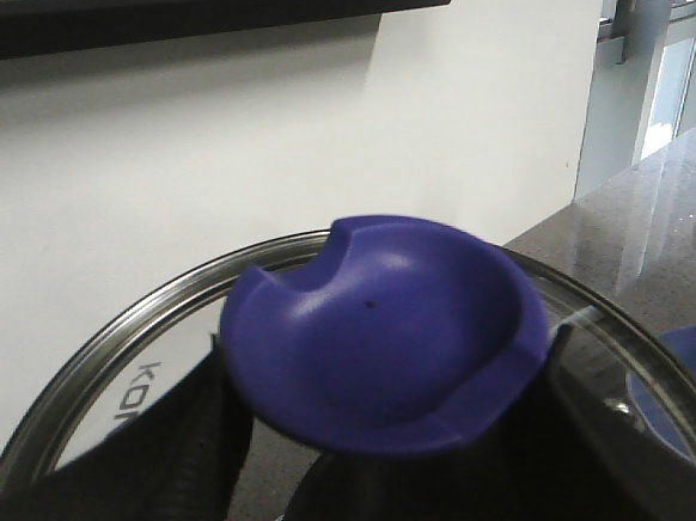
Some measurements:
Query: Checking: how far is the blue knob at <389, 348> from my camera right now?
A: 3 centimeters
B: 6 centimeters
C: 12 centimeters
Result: C
